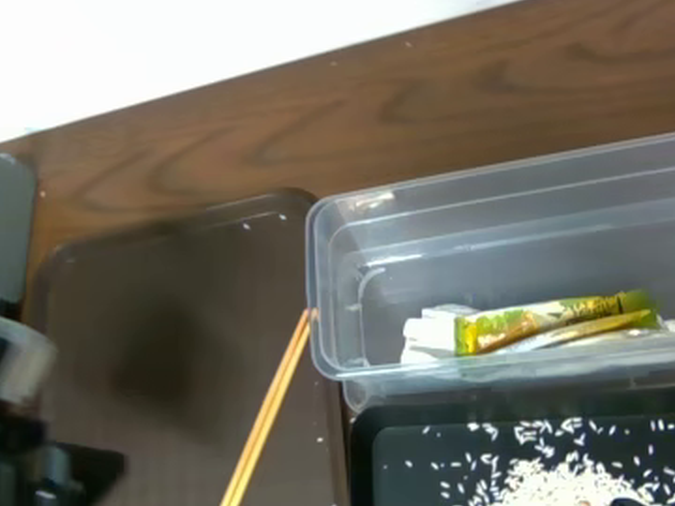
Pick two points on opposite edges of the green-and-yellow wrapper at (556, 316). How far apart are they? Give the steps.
True size ~ 13.0 cm
Opposite edges: (457, 338), (649, 297)
Apparent size = sqrt((649 - 457)**2 + (338 - 297)**2) = 196 px
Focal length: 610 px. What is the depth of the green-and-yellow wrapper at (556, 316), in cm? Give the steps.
Depth = focal length * true size / apparent size = 610 * 13.0 / 196 = 40.5 cm
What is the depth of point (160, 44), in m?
0.589
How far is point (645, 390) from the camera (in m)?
0.415
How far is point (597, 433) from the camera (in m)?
0.416
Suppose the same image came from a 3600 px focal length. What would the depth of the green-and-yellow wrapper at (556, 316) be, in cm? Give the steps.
Depth = focal length * true size / apparent size = 3600 * 13.0 / 196 = 238.8 cm
